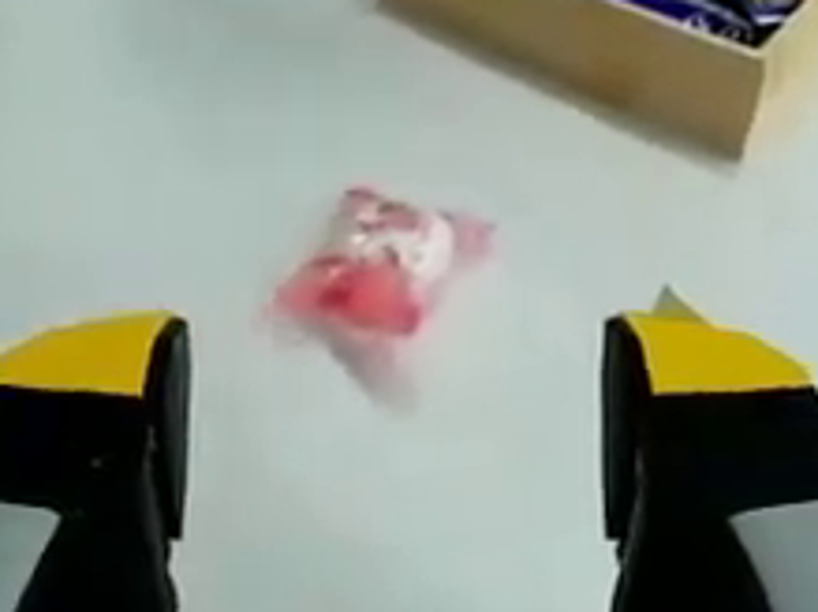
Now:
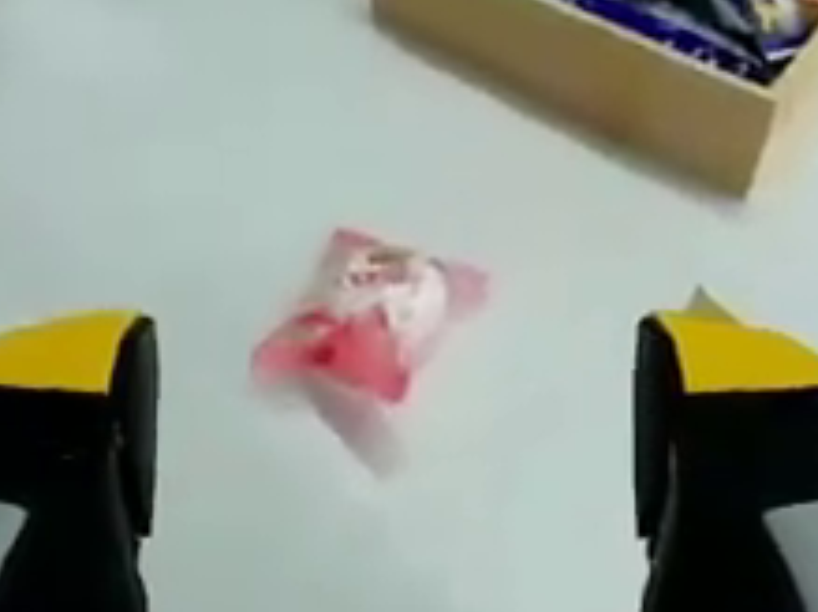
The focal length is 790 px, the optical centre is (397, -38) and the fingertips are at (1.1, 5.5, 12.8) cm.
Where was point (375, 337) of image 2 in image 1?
[387, 277]
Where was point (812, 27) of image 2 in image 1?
out of view
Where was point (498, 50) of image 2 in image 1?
[499, 25]
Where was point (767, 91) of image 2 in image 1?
[756, 53]
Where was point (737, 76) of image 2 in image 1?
[728, 39]
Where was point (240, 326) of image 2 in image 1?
[258, 275]
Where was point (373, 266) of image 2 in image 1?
[383, 215]
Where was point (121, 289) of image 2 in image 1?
[150, 275]
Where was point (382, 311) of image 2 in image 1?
[394, 252]
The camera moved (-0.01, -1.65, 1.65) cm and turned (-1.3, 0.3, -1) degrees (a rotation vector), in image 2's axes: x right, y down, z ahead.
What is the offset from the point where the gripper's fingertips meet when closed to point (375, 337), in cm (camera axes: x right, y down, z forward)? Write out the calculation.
In image 1: (387, 277)
Lens distortion: too large to triangulate
Depth by eye: about 18.7 cm
Right of the camera: about -0.6 cm
Down from the camera: about 9.7 cm
From the fingertips = (right, down, depth) - fingertips = (-0.6, 9.7, 18.7) - (1.1, 5.5, 12.8) = (-1.7, 4.2, 5.9) cm
Would the fingertips close on that exact spot? no
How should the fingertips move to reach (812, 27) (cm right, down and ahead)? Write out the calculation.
In image 1: out of view, so can't triangulate
Depth by eye: about 32.4 cm
Right of the camera: about 18.9 cm
Down from the camera: about 3.0 cm
From the fingertips = (right, down, depth) - fingertips = (18.9, 3.0, 32.4) - (1.1, 5.5, 12.8) = (17.8, -2.5, 19.6) cm
Would the fingertips close on that exact spot? no
